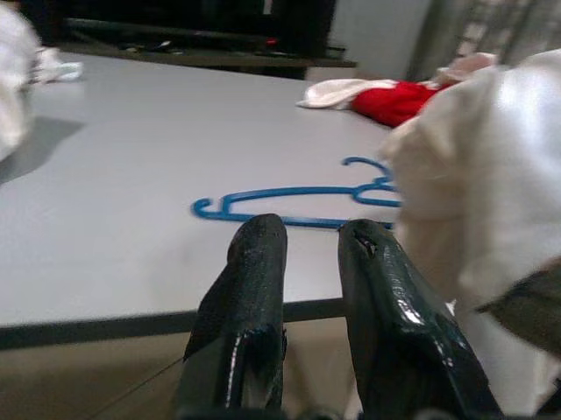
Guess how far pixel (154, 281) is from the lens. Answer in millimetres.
203
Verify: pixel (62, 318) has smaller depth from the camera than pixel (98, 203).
yes
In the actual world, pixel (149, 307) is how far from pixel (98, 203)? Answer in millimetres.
117
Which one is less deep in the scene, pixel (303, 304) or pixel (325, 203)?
pixel (303, 304)
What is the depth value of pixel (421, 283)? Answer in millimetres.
68
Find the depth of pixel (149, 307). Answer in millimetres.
186
